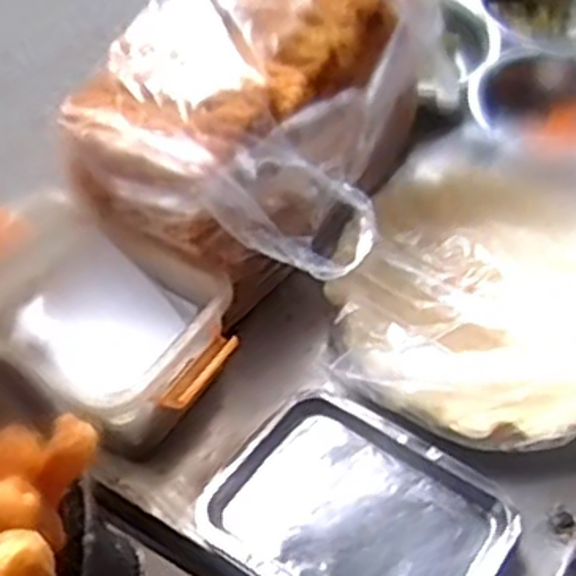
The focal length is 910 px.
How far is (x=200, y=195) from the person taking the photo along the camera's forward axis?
2.656ft

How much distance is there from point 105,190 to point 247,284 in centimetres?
16.3

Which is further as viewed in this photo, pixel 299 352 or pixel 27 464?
pixel 299 352

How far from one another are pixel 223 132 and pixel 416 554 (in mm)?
415

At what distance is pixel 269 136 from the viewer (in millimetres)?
860

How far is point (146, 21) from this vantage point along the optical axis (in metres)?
0.934

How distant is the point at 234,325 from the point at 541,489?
1.185 ft

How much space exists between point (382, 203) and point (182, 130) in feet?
1.127

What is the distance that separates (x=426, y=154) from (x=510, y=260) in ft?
0.616

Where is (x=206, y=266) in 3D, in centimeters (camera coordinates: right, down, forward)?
(-7.4, -1.9, 88.0)

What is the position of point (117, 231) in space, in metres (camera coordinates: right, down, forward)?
(-0.159, -0.052, 0.911)

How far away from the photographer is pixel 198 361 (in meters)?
0.843

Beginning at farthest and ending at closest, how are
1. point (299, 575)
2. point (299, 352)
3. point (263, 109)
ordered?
point (299, 352), point (263, 109), point (299, 575)

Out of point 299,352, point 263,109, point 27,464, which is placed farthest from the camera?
point 299,352

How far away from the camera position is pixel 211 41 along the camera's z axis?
0.889m

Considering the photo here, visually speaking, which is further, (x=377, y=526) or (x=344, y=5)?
(x=344, y=5)

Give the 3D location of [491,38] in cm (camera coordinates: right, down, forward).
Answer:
(27.0, -33.0, 119.6)

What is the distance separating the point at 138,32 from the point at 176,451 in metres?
0.411

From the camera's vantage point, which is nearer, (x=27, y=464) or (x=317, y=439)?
(x=27, y=464)

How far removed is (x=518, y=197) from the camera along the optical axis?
1.067 meters

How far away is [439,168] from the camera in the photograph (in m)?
1.081

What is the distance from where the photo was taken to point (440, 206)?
3.649 feet

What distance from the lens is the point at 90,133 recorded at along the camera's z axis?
832mm
